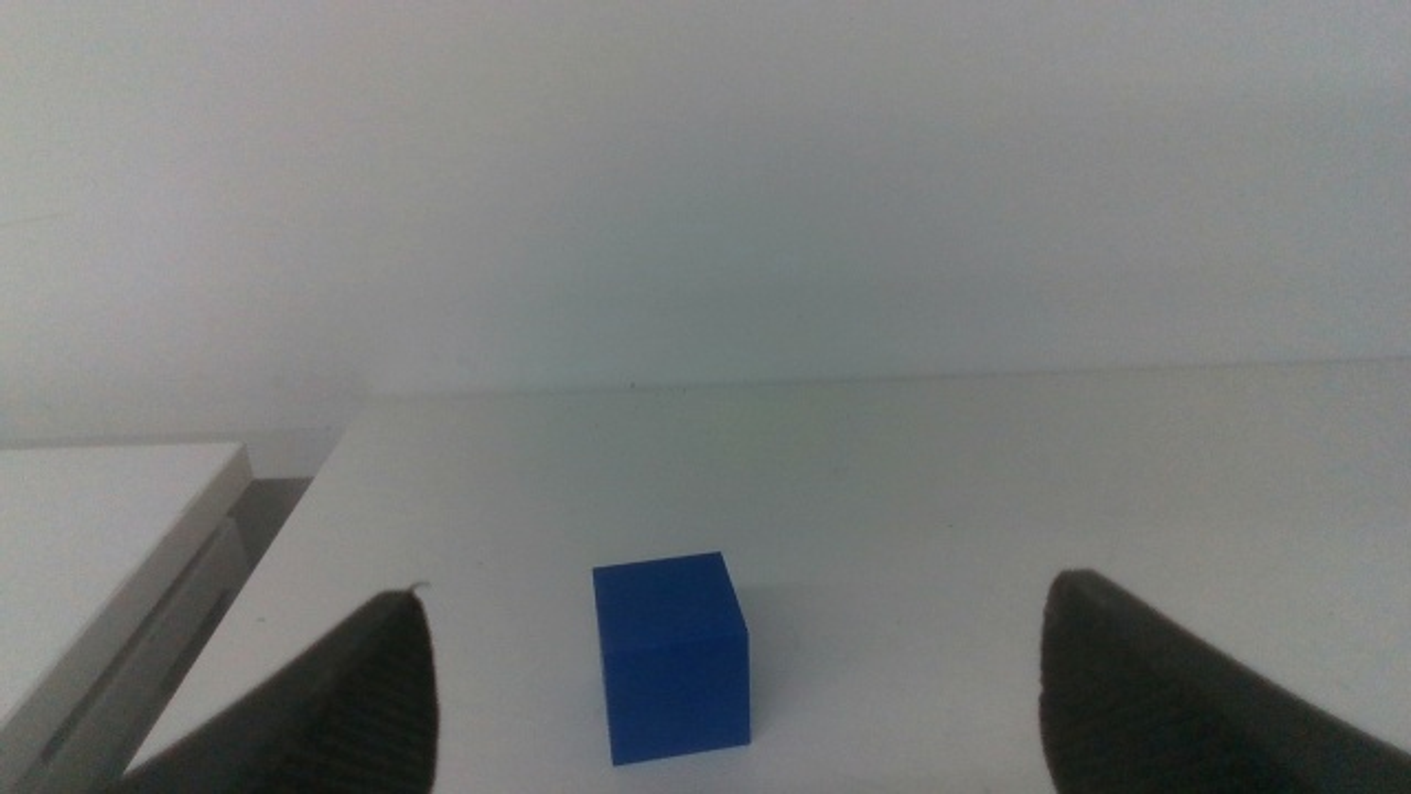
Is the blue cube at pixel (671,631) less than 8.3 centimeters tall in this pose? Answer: Yep.
